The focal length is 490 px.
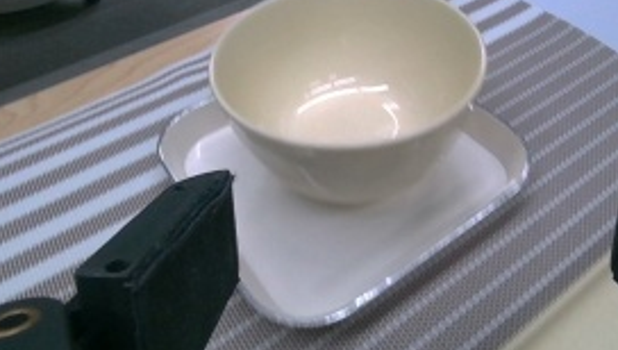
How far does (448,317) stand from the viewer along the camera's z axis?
0.654 feet

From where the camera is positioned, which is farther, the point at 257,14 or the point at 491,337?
the point at 257,14

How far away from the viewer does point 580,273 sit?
20.1 cm

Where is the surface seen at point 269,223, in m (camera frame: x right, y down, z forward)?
(-0.018, 0.023, 0.240)

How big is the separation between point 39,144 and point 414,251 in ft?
0.745

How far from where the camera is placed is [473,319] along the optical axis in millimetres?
197

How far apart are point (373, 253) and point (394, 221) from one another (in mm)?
20

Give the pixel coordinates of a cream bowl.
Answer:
(346, 89)

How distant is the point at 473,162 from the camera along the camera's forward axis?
247 millimetres

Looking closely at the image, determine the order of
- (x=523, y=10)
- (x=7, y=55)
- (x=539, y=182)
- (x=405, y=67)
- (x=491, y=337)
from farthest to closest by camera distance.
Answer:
1. (x=7, y=55)
2. (x=523, y=10)
3. (x=405, y=67)
4. (x=539, y=182)
5. (x=491, y=337)

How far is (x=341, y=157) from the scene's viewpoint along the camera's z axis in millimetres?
182

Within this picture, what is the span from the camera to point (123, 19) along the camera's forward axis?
1.600m

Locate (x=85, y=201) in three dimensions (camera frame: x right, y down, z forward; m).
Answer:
(-0.114, 0.013, 0.270)

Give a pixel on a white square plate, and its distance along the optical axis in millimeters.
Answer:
(346, 260), 221 millimeters

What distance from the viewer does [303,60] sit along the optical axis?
26.1 cm

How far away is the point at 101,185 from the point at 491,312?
0.207 metres

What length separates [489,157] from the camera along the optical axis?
0.810 feet

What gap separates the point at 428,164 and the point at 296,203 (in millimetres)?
69

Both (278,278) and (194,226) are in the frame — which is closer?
(194,226)
